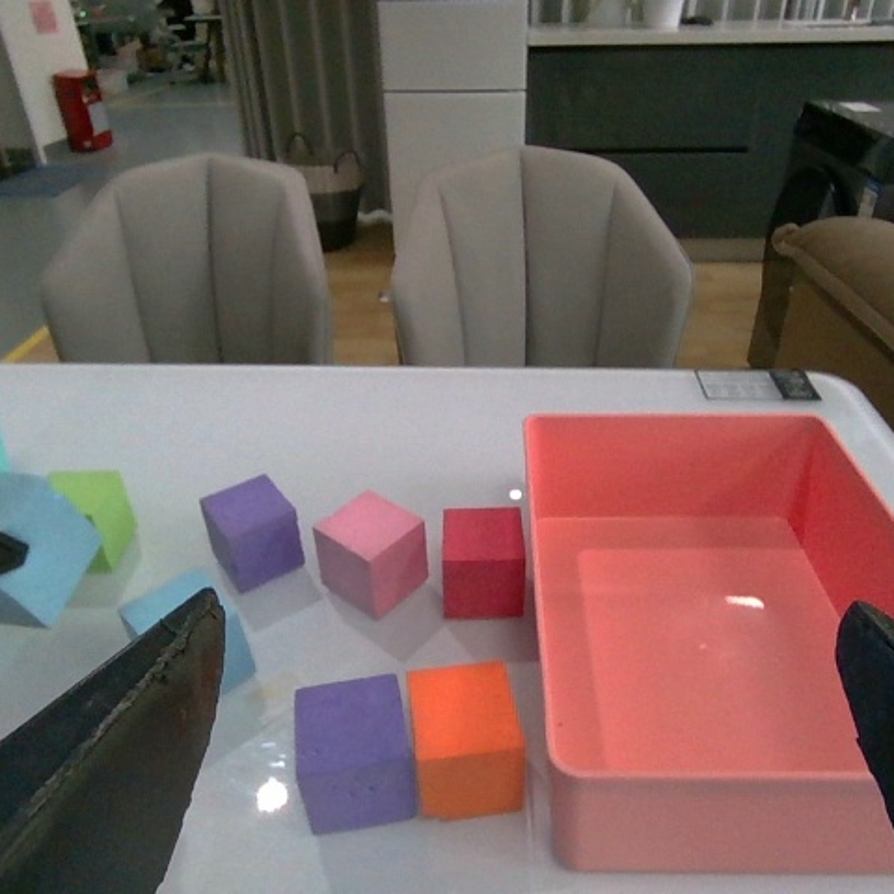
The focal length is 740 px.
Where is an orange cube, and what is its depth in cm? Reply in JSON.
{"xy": [472, 753], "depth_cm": 40.0}
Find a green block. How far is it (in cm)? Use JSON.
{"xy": [99, 494], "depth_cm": 59.4}
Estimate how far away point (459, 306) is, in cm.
107.5
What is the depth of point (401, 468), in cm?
73.9
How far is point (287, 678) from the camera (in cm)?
52.0
